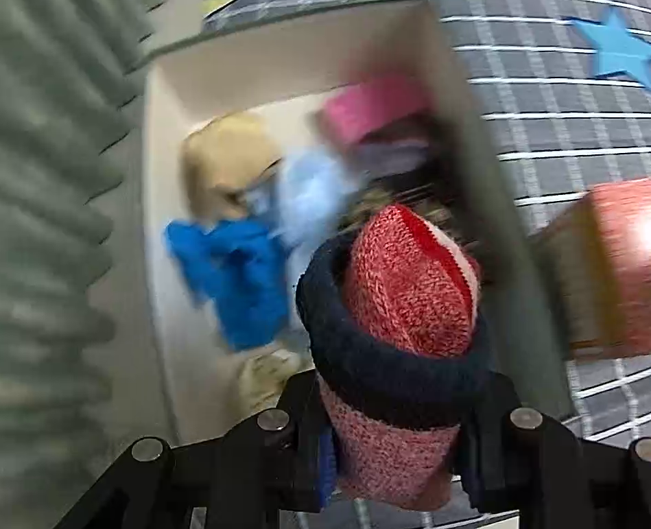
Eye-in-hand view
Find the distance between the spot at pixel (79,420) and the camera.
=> About 81.1 centimetres
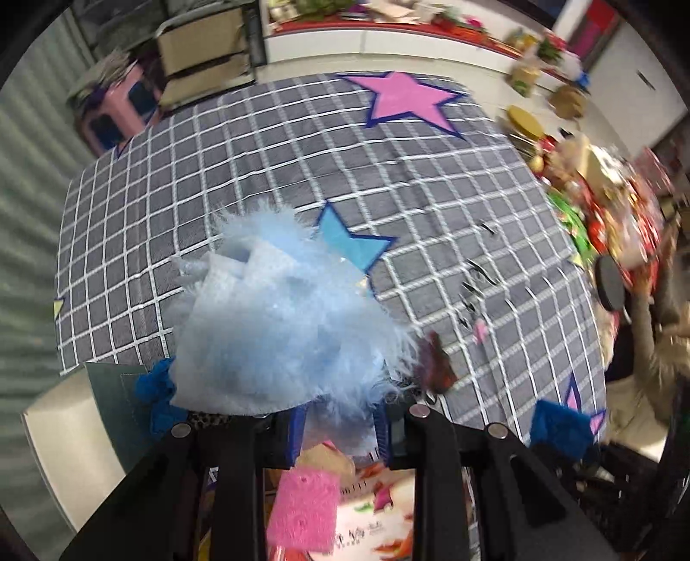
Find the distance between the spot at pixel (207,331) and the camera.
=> About 7.1 centimetres
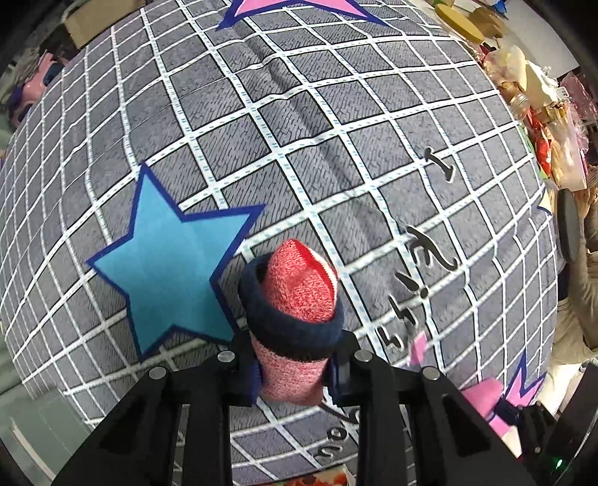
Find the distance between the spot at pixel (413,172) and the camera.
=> About 12.9 centimetres
